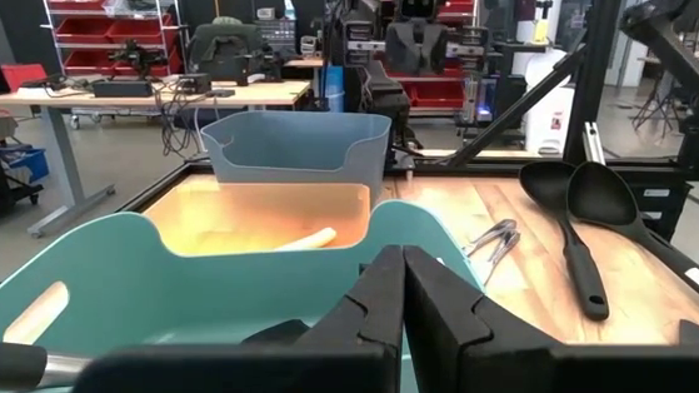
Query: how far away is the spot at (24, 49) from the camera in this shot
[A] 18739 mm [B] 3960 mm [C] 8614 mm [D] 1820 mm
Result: B
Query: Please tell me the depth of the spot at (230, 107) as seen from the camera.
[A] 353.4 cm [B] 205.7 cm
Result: B
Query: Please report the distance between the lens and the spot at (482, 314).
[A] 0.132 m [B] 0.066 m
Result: B
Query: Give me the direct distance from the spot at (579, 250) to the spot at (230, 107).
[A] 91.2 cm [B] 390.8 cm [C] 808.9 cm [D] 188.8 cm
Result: D
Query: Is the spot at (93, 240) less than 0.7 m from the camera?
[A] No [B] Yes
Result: B
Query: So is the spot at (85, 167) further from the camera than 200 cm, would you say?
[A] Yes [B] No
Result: A
